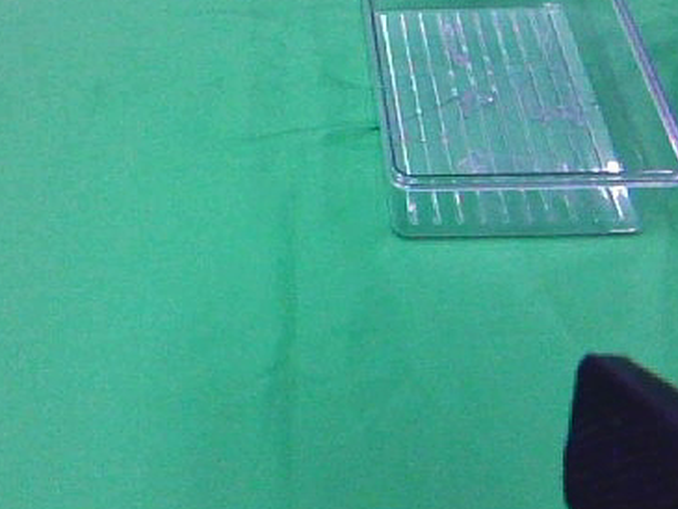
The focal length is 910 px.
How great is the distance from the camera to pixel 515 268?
0.440 m

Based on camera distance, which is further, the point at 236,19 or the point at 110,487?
the point at 236,19

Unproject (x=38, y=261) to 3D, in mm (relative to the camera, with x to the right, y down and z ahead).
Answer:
(-143, 3, 426)

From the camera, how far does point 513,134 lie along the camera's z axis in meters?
0.490

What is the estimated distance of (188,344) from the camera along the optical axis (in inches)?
15.92

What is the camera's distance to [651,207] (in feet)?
1.532

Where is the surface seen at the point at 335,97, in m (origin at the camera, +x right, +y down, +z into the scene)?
(-0.002, -0.087, 0.502)

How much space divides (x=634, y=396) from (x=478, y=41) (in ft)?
1.477

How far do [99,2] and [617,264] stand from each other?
0.331m

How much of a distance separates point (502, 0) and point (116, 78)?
0.770 ft

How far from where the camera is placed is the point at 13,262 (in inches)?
16.71

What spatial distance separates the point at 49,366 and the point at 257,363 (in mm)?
90

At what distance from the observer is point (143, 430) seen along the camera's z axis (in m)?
0.380

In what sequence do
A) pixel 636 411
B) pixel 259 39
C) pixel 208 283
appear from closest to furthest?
pixel 636 411
pixel 208 283
pixel 259 39

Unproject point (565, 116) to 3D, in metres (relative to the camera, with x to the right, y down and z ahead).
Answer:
(0.120, -0.074, 0.501)

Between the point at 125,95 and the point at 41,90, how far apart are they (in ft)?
0.156

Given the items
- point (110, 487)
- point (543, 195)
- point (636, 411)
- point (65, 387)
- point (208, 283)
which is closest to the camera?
point (636, 411)

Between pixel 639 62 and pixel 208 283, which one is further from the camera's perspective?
pixel 639 62

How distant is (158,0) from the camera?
1.786 ft

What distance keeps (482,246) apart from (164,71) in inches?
8.00

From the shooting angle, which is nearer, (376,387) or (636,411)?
(636,411)

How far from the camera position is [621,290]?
43.6 centimetres

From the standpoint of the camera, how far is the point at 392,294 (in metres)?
0.427
